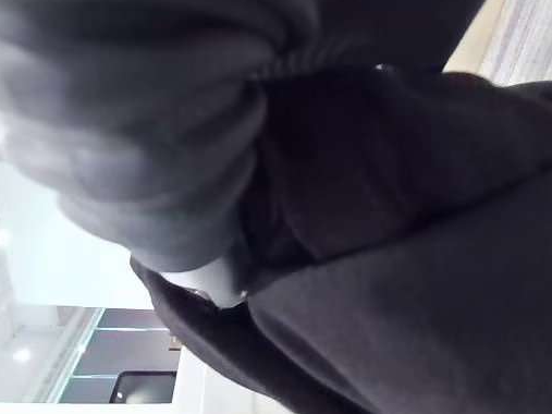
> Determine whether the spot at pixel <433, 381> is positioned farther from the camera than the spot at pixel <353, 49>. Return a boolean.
false
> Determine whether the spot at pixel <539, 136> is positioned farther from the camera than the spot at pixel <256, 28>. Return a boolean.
true
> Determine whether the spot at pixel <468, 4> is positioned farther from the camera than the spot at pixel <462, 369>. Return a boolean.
true
